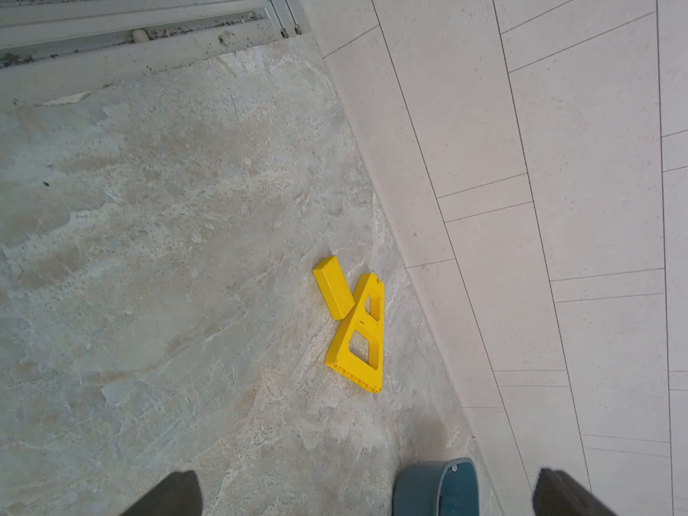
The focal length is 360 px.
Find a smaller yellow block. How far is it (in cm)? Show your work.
Location: (328, 271)
Opposite edges: (322, 259), (346, 315)
Apparent size = √((346 - 322)² + (315 - 259)²) = 61 px
Real size ≈ 6.3 cm
Depth = focal length × real size / apparent size = 360 × 6.3 / 61 = 37.2 cm
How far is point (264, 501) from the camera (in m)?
0.293
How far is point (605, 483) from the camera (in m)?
0.709
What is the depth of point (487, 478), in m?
0.790
